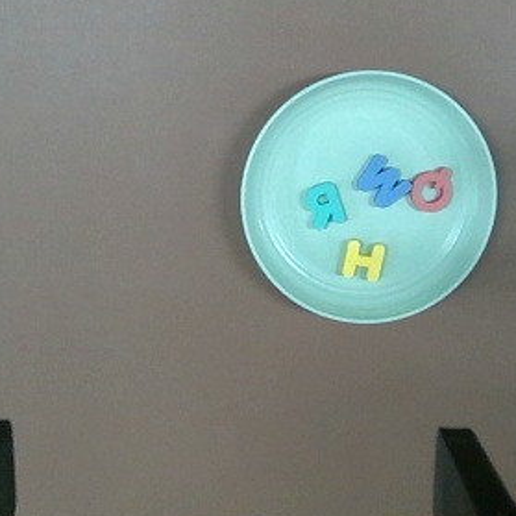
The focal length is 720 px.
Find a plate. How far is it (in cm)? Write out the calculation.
Location: (333, 163)
Edges: (241, 196), (496, 196)
Apparent size = 496 − 241 = 255 px
True size ≈ 20.0 cm
Distance from the camera = focal length × true size / apparent size = 720 × 20.0 / 255 = 56.5 cm
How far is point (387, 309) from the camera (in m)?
0.579
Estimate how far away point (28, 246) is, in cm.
59.1
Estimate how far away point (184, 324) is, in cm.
60.3
